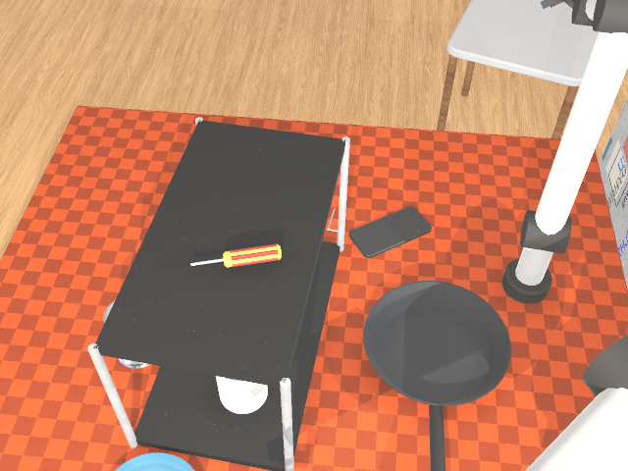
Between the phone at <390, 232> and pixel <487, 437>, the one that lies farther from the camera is the phone at <390, 232>.
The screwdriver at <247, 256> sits 96cm from the camera.
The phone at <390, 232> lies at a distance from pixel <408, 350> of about 26cm.
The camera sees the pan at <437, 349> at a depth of 120cm.
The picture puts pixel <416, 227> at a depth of 138cm.
